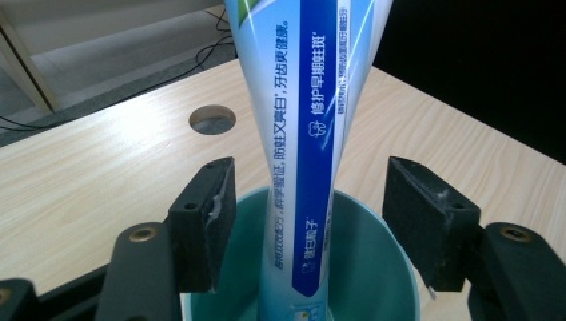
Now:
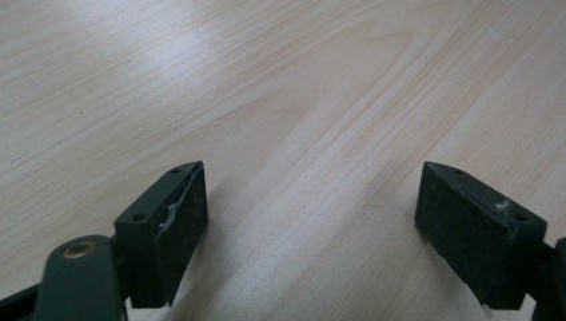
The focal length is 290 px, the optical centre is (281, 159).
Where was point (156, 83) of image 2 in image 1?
out of view
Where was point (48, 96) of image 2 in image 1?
out of view
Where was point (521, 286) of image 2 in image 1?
on the gripper
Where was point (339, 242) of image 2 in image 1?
out of view
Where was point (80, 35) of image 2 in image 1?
out of view
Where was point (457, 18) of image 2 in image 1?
out of view
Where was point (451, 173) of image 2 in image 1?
on the gripper
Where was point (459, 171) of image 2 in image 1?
on the gripper
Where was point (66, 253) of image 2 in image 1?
on the gripper
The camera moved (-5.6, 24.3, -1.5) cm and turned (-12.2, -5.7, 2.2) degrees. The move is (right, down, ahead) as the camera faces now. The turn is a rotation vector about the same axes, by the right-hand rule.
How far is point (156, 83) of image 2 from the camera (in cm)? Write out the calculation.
In image 1: out of view, so can't triangulate
Depth ≈ 13.5 cm
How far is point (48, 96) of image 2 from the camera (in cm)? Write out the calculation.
In image 1: out of view, so can't triangulate
Depth ≈ 13.0 cm
